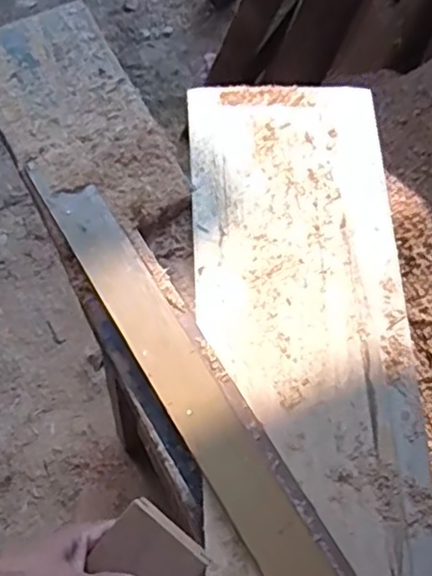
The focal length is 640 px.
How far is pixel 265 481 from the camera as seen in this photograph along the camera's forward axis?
24.63 inches

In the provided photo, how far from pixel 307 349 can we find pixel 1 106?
51.7cm

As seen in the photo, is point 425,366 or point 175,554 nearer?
point 175,554

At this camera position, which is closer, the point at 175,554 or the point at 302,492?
the point at 175,554

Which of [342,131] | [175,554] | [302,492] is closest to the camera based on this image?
[175,554]

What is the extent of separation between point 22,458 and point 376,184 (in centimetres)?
96.7

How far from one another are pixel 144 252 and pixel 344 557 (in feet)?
1.35

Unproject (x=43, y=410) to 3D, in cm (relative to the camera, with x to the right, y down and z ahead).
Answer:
(-39.6, 28.5, 144.0)

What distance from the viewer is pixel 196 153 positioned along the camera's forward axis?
868mm

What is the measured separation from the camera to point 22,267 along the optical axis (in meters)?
1.67

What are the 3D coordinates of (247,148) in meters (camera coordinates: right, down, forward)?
(0.040, -0.171, 0.868)

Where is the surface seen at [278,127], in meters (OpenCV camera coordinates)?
(0.081, -0.200, 0.890)

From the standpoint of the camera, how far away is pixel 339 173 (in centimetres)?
85.8

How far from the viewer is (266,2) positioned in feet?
4.62

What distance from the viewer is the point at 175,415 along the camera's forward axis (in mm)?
675

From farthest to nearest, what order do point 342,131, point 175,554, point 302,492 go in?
1. point 342,131
2. point 302,492
3. point 175,554

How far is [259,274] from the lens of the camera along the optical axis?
773 millimetres

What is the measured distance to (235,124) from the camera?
89.4 centimetres

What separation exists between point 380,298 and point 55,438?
89.1cm

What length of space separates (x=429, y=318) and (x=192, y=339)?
1.389 ft

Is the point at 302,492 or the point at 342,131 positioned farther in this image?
the point at 342,131

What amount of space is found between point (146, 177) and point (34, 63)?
0.25 metres

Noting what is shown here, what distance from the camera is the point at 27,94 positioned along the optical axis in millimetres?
909
